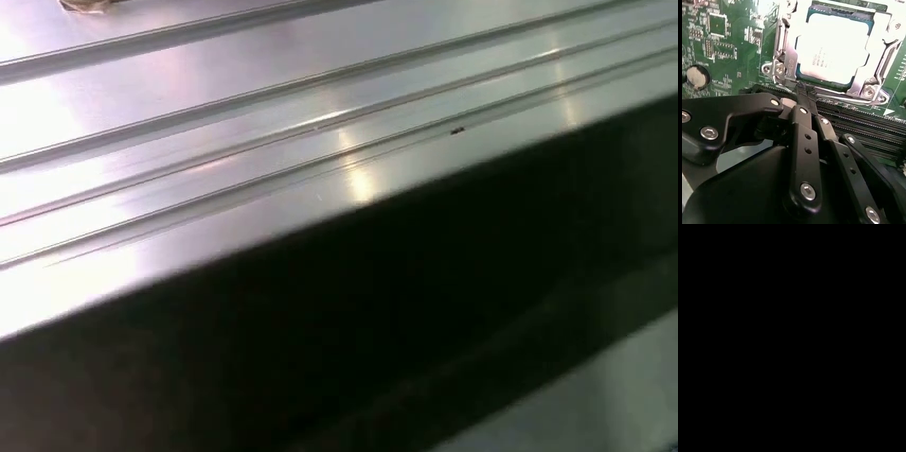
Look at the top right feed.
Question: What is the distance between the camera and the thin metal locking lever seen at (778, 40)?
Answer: About 14.1cm.

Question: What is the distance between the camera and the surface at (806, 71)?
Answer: About 14.5cm.

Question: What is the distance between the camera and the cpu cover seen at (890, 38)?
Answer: About 12.3cm.

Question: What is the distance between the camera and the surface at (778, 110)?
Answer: About 10.8cm.

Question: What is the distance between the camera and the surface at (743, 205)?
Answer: About 5.7cm.

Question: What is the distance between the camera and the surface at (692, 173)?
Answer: About 6.5cm.

